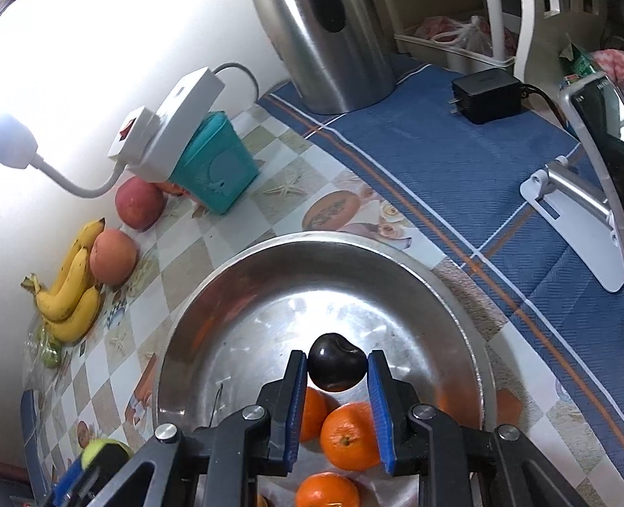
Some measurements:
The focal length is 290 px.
Hey, which is nearer the camera, the blue striped cloth seen at (466, 170) or point (178, 216)? Reply in plain English.
The blue striped cloth seen at (466, 170) is nearer.
Hey, which is nearer the camera, point (458, 126) or point (141, 139)? Reply in plain English.
Point (141, 139) is nearer.
Hey, which is nearer the camera, point (392, 194) or point (417, 446)? Reply in plain English.
Point (417, 446) is nearer.
Hey, which is nearer the camera, point (302, 330) or point (517, 300)? Reply in plain English.
Point (517, 300) is nearer.
Can you measure the blue striped cloth seen at (466, 170) to point (517, 300)? Reply in plain English.
They're about 4.6 inches apart.
How much distance lies between point (417, 446) and point (141, 139), point to point? Reply in plain English.
Best guess: 10.2 inches.
